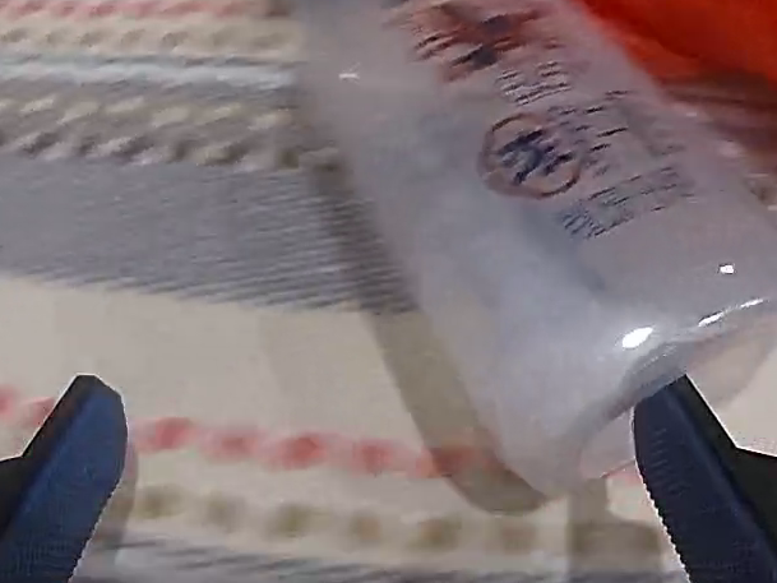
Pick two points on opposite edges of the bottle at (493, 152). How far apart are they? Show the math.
Actual span ~ 5.7 cm
Edges: (374, 218), (642, 71)
Span in the image = sqrt((642 - 374)**2 + (218 - 71)**2) = 306 px
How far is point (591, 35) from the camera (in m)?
0.15
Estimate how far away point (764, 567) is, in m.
0.07
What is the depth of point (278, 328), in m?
0.16
